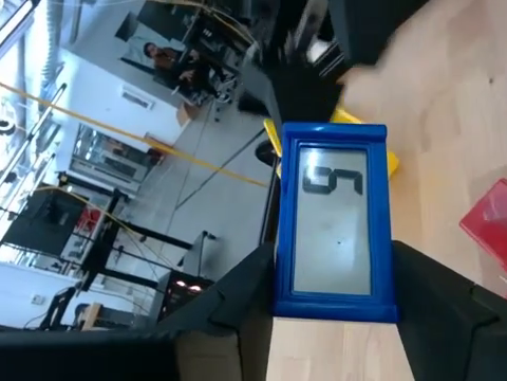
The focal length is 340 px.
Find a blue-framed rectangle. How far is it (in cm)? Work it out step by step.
Location: (335, 223)
Edge pixels: (335, 320), (340, 124)
Size in the image = √((340 − 335)² + (320 − 124)²) = 196 px
Real size ≈ 5.7 cm
Depth = focal length × real size ÷ size in the image = 340 × 5.7 ÷ 196 = 9.9 cm
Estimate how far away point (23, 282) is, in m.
3.56
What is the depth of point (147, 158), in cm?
542.1
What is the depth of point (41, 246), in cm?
238.5
